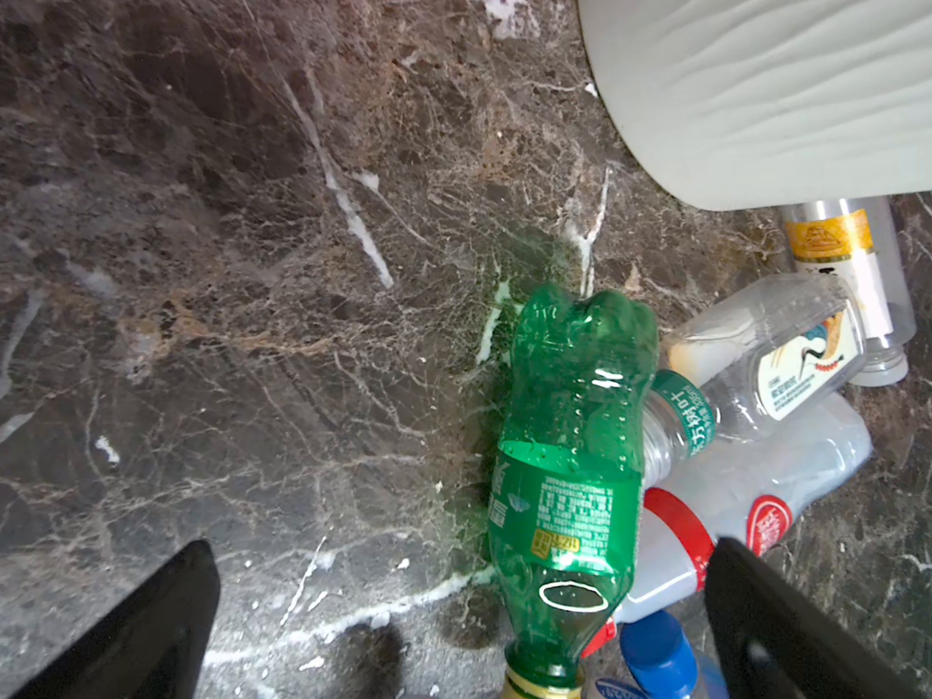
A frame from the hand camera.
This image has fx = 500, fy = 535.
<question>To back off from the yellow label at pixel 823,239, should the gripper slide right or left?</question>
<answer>left</answer>
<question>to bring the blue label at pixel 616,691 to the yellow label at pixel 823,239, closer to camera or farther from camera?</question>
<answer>farther</answer>
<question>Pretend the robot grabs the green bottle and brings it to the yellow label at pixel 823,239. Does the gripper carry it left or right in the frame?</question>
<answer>right</answer>
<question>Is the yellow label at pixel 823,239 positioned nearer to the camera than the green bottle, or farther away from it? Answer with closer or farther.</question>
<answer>farther</answer>
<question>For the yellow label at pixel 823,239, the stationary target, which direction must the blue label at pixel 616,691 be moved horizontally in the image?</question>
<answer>right</answer>
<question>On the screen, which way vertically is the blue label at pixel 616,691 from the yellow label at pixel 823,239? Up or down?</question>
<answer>down</answer>
